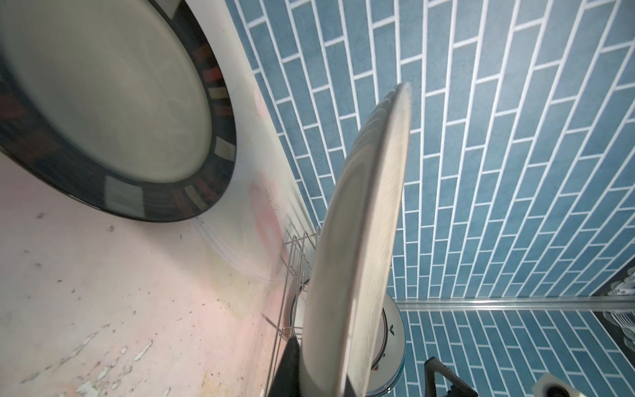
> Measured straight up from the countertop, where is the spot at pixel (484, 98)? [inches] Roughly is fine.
approximately 16 in
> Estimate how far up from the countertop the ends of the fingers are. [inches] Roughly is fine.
approximately 6 in
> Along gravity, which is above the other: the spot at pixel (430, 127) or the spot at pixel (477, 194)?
the spot at pixel (477, 194)
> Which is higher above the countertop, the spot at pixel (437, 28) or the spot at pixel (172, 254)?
the spot at pixel (437, 28)
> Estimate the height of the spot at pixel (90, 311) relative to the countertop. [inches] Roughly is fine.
approximately 0 in
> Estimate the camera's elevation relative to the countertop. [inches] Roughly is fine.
approximately 8 in
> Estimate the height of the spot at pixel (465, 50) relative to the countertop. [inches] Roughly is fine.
approximately 14 in
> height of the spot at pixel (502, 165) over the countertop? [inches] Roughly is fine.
approximately 18 in
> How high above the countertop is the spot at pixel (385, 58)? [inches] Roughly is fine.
approximately 9 in
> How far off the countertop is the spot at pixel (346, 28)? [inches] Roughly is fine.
approximately 7 in
